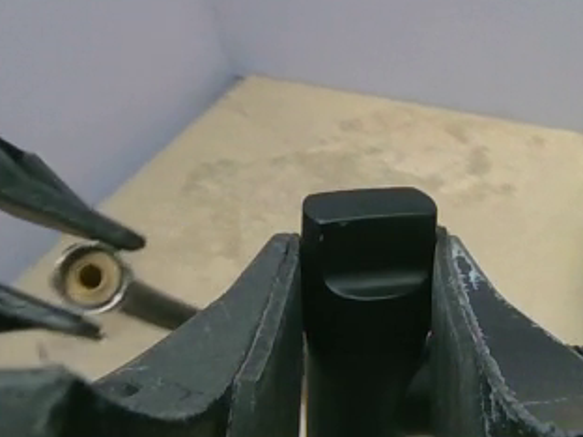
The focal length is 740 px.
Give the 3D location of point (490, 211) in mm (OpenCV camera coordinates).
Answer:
(193, -6, 700)

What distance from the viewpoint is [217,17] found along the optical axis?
99.8 cm

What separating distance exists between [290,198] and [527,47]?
29.8cm

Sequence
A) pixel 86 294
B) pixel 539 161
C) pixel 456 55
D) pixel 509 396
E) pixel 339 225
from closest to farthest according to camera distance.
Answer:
pixel 509 396 < pixel 339 225 < pixel 86 294 < pixel 539 161 < pixel 456 55

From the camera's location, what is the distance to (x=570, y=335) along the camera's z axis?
1.881 feet

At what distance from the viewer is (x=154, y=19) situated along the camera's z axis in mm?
931

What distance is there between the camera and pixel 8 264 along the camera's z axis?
854 millimetres

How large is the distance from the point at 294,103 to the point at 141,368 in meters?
0.878

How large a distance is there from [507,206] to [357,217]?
60.4 centimetres

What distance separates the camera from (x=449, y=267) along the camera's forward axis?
0.391ft

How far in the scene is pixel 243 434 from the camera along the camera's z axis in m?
0.072

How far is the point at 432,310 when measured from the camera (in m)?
0.124

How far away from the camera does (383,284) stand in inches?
5.17

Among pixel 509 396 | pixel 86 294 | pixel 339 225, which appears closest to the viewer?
pixel 509 396

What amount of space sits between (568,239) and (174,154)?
502 mm

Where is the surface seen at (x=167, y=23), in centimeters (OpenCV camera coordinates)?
(-15.8, -25.1, 94.7)

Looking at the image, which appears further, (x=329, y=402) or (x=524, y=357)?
(x=329, y=402)

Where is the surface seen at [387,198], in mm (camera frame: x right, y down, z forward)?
(18, -4, 135)

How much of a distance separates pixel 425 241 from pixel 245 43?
35.56 inches

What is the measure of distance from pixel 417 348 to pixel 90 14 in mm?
814

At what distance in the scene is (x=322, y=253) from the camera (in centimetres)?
13.1

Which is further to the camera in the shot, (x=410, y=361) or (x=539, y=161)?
(x=539, y=161)

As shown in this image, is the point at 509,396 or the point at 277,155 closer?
the point at 509,396
